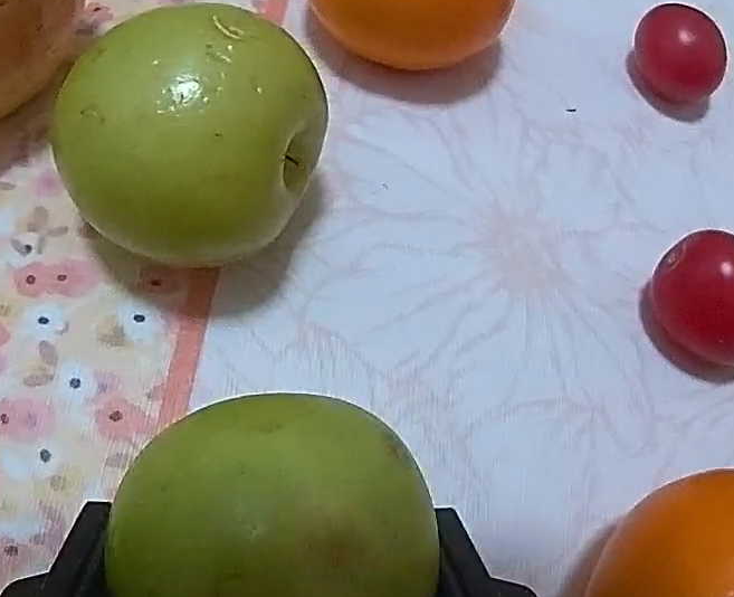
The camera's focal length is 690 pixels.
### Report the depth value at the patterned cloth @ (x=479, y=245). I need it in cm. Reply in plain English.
The distance between the lens and the patterned cloth @ (x=479, y=245) is 16.2 cm.

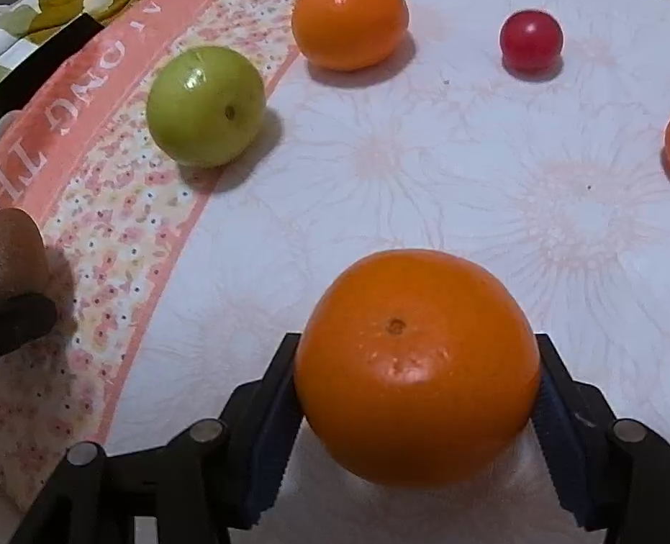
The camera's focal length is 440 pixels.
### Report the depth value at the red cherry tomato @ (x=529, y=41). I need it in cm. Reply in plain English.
The distance between the lens and the red cherry tomato @ (x=529, y=41) is 16.6 cm.

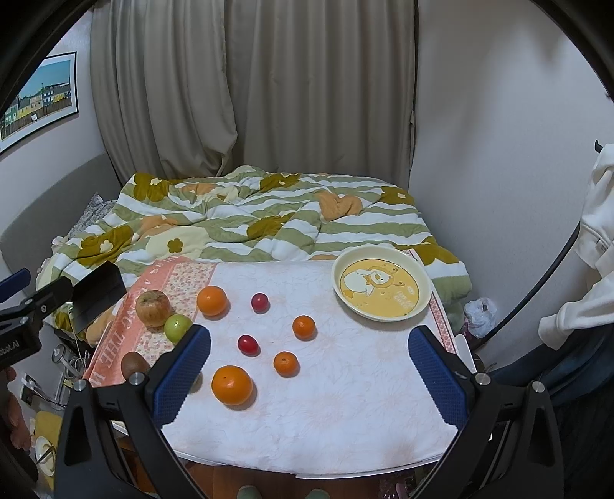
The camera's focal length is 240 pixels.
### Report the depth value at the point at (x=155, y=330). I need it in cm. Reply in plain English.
The distance between the lens and the point at (x=155, y=330) is 37.3 cm.

